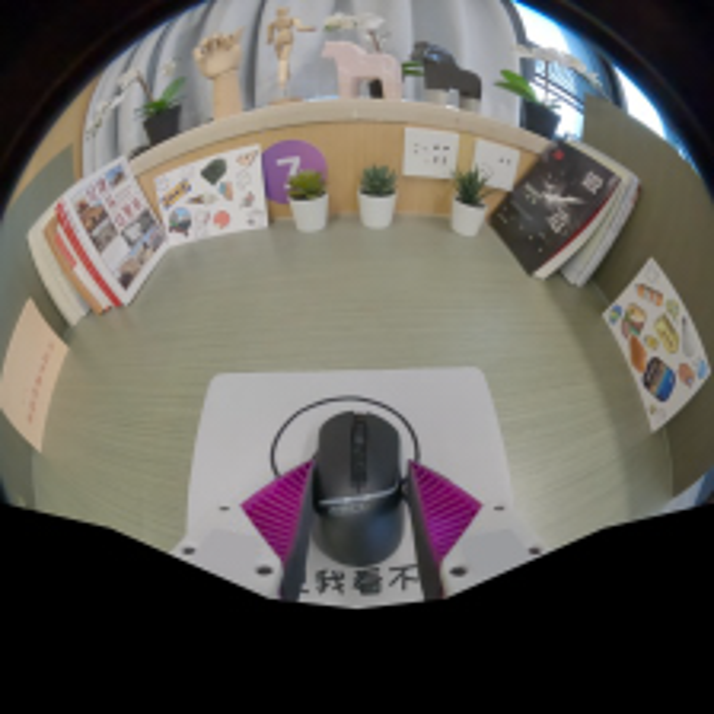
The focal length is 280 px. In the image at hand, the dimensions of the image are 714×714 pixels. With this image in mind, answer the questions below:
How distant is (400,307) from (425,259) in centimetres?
10.3

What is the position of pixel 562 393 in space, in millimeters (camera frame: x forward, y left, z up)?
(227, -211, -39)

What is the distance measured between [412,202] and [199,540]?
490mm

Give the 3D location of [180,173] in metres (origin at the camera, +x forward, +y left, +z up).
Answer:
(0.309, 0.294, 0.302)

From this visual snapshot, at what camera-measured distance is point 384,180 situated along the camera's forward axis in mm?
342

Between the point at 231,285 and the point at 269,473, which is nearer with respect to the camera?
the point at 269,473

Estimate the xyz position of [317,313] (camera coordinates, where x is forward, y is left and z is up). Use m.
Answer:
(0.288, 0.042, 0.044)

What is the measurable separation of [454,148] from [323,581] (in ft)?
1.77

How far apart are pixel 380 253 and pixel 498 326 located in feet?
0.59

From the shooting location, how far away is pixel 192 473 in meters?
0.19

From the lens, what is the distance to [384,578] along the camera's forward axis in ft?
0.47

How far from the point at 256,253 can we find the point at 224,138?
20.9cm

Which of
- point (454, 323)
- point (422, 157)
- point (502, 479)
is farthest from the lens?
point (422, 157)

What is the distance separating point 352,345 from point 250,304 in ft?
0.44

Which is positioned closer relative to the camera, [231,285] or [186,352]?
[186,352]

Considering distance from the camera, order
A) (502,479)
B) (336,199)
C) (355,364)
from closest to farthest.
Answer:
(502,479) → (355,364) → (336,199)

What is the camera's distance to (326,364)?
0.25 meters

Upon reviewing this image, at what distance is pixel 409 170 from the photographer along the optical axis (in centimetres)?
35.8

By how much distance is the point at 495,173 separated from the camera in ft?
1.15

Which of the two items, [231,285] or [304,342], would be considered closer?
[304,342]

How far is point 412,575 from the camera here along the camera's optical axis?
0.14m

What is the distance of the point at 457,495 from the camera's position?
10.7cm

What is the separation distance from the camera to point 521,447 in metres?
0.20
